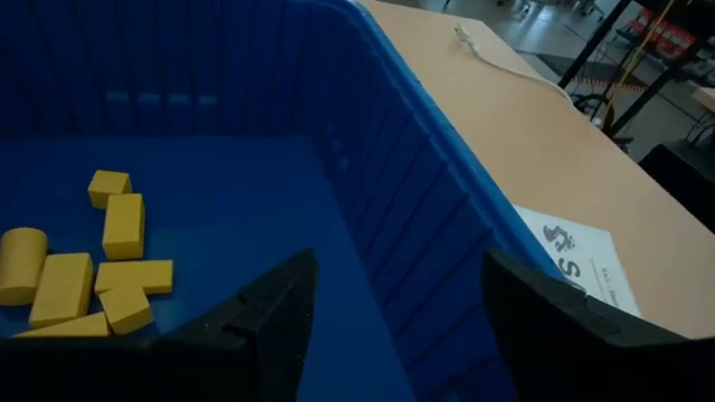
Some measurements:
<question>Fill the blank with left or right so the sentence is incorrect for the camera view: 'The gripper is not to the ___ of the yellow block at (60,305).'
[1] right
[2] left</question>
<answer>1</answer>
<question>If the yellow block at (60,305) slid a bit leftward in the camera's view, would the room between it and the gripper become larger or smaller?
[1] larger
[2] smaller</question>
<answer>1</answer>
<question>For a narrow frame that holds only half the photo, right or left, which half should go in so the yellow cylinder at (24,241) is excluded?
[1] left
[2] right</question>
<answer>2</answer>
